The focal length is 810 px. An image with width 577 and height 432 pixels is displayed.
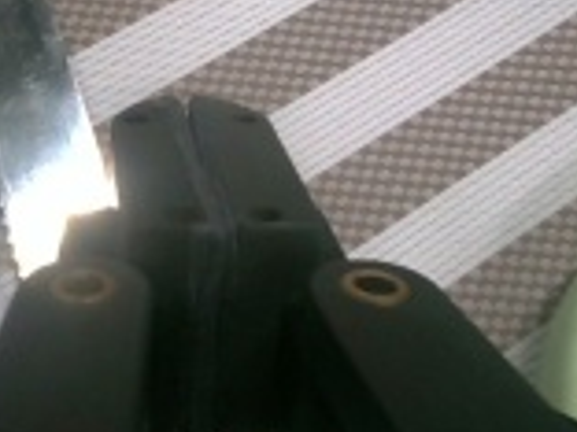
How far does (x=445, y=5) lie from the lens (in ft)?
0.421

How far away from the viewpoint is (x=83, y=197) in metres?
0.101

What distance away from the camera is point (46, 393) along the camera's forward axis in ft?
0.203

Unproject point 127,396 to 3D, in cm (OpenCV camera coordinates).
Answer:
(-1.3, 1.4, 6.3)

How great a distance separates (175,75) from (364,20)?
0.030 m

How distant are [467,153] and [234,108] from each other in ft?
0.113

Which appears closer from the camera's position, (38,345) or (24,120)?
(38,345)

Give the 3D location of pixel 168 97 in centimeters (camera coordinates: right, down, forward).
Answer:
(-1.7, -1.7, 11.4)

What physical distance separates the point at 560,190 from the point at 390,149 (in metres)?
0.025

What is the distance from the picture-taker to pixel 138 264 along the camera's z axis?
0.083 m

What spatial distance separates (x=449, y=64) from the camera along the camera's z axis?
126 millimetres

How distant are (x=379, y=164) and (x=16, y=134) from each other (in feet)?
0.167

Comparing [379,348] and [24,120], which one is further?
[24,120]

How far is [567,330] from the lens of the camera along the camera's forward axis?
0.352 ft

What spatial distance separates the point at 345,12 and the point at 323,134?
20 millimetres

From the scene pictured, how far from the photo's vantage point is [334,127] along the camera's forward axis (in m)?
0.118

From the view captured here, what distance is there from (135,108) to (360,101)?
0.108 feet

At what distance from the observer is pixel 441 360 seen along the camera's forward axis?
0.071 metres

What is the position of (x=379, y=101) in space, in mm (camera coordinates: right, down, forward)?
(12, -16, 121)

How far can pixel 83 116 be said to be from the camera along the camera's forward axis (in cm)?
10.9
